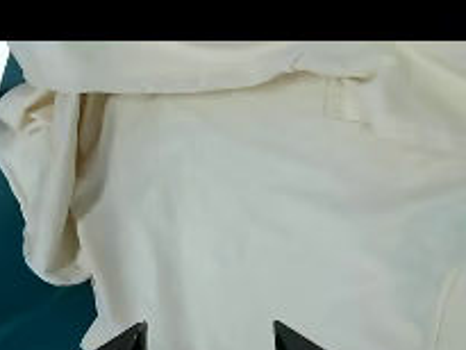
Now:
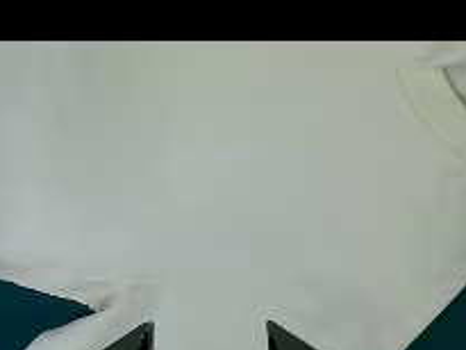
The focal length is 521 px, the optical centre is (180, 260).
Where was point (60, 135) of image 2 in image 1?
[211, 239]
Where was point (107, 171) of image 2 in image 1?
[244, 275]
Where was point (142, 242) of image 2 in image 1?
[259, 339]
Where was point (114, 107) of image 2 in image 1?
[262, 227]
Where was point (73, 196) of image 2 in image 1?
[210, 289]
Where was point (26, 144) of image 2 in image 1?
[181, 241]
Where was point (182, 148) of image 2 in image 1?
[312, 270]
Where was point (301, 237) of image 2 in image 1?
out of view
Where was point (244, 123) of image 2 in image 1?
[369, 260]
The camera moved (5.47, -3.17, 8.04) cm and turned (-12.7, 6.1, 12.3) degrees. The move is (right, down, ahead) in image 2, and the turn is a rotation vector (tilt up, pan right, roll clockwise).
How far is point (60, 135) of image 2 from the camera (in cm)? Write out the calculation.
Same point in image 1: (211, 239)
Lens distortion: small
Without the rotation = (211, 239) rotated by (12.7, -6.1, -12.3) degrees = (138, 121)
Shift in x = 138 - 60 = 78 px
Pixels from centre = 138 - 180 = -42 px
Depth = (focal length × move right - pixels from centre × move ahead) / shift = (521 × 5.47 - (-42) × 8.04) / 78 = (2849.87 - (-337.68)) / 78 = 3187.55 / 78 = 40.9 cm
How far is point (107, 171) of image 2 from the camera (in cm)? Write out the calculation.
Same point in image 1: (244, 275)
Lens distortion: small
Without the rotation = (244, 275) rotated by (12.7, -6.1, -12.3) degrees = (178, 151)
Shift in x = 178 - 107 = 71 px
Pixels from centre = 178 - 180 = -2 px
Depth = (focal length × move right - pixels from centre × move ahead) / shift = (521 × 5.47 - (-2) × 8.04) / 71 = (2849.87 - (-16.08)) / 71 = 2865.95 / 71 = 40.4 cm
